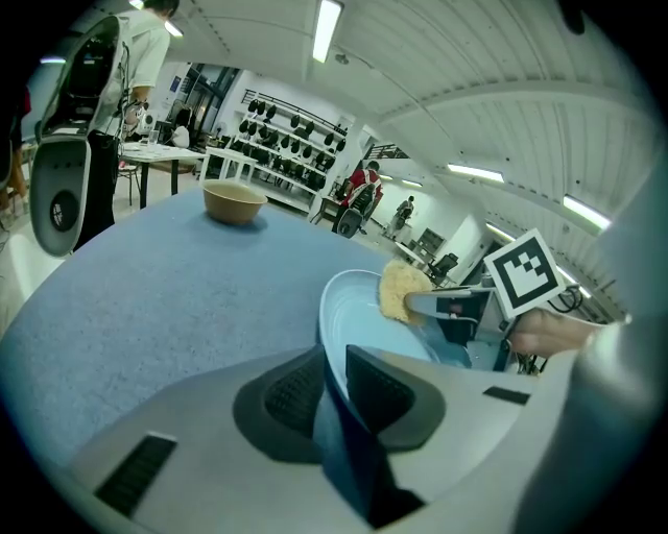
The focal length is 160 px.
**Now determine: the spot at <214, 167> or the spot at <430, 245>, which is farther from the camera?**
The spot at <430, 245>.

**what depth is the spot at <338, 145> at**
It's 2.5 meters away.

**Which sits in front relative to the camera, the spot at <391, 132> or the spot at <455, 264>?**
I'd say the spot at <391, 132>.

**The spot at <430, 245> from the spot at <338, 145>, distance?**
Roughly 3.5 meters.

**Along the viewing direction, how far away is the spot at <289, 186>?**
I'd say 3.9 meters.

**What's the depth of the spot at <438, 247> in this frame?**
Approximately 3.9 meters.

**How far from the spot at <455, 264> is the spot at <289, 186>?**
About 5.0 meters apart.

